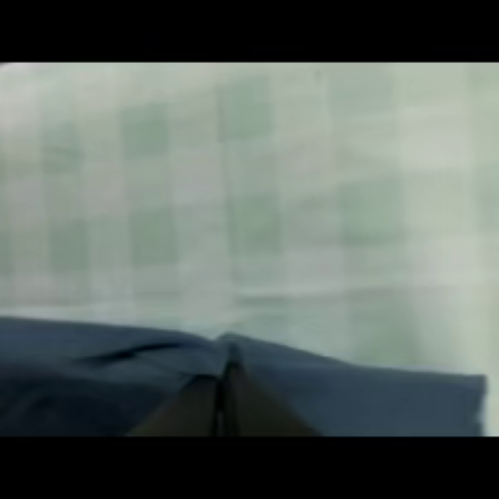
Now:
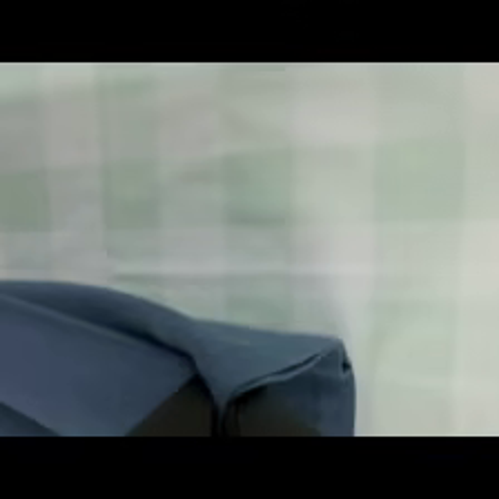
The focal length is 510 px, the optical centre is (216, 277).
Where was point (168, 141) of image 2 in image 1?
[291, 168]
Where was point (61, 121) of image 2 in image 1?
[192, 157]
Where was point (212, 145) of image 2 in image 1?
[332, 170]
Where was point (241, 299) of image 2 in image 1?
[361, 303]
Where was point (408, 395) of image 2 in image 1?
out of view
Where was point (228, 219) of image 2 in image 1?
[347, 232]
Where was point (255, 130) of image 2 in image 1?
[372, 154]
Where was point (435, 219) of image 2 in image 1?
out of view
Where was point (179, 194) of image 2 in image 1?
[301, 213]
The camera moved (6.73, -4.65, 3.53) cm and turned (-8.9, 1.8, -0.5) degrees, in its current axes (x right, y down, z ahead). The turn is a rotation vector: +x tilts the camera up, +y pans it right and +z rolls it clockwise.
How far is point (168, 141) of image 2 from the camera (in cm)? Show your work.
Same point in image 1: (291, 168)
Lens distortion: small
Without the rotation = (291, 168) rotated by (8.9, -1.8, 0.5) degrees = (279, 83)
Shift in x = 279 − 168 = 111 px
Pixels from centre = 279 − 216 = 63 px
Depth = (focal length × move right − pixels from centre × move ahead) ÷ shift = (510 × 6.73 − 63 × 3.53) ÷ 111 = (3432.3 − 222.39) ÷ 111 = 3209.91 ÷ 111 = 28.9 cm
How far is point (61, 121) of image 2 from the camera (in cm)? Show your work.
Same point in image 1: (192, 157)
Lens distortion: small
Without the rotation = (192, 157) rotated by (8.9, -1.8, 0.5) degrees = (176, 69)
Shift in x = 176 − 61 = 115 px
Pixels from centre = 176 − 216 = -40 px
Depth = (focal length × move right − pixels from centre × move ahead) ÷ shift = (510 × 6.73 − (-40) × 3.53) ÷ 115 = (3432.3 − (-141.2)) ÷ 115 = 3573.5 ÷ 115 = 31.1 cm
